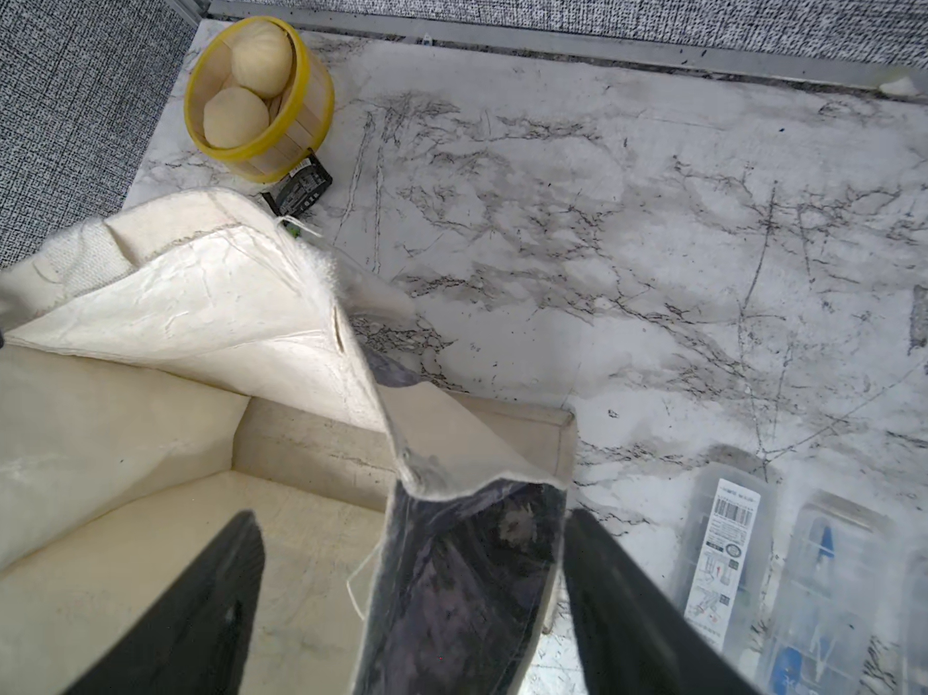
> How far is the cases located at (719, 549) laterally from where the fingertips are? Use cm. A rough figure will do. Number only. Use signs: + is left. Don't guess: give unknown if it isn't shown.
-21
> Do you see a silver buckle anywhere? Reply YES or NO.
NO
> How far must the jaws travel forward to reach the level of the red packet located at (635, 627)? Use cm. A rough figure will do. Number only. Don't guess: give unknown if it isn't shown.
unknown
